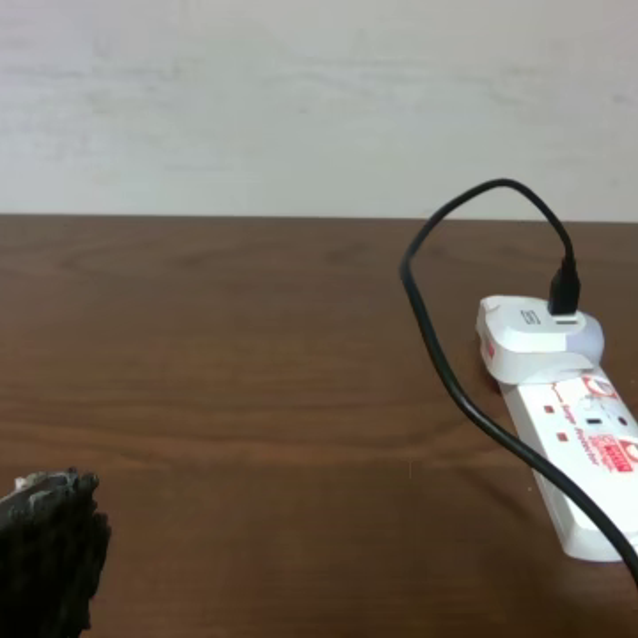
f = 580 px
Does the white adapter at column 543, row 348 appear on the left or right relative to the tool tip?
right
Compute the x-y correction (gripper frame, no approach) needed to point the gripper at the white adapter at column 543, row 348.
9.8 centimeters to the right; 8.3 centimeters down
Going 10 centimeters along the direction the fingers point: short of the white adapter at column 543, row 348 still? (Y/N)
Y
